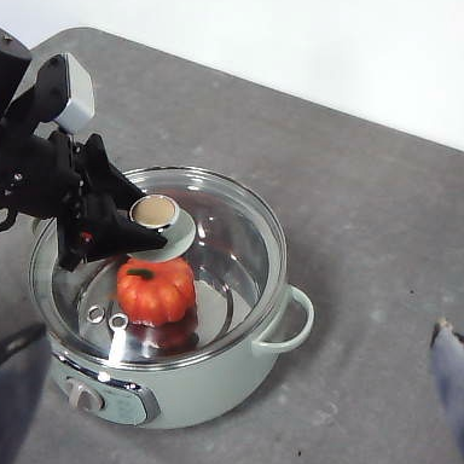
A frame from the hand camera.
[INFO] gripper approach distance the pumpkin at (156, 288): 35.7 cm
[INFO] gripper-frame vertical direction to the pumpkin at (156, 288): down
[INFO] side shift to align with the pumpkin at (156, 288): 8.3 cm to the left
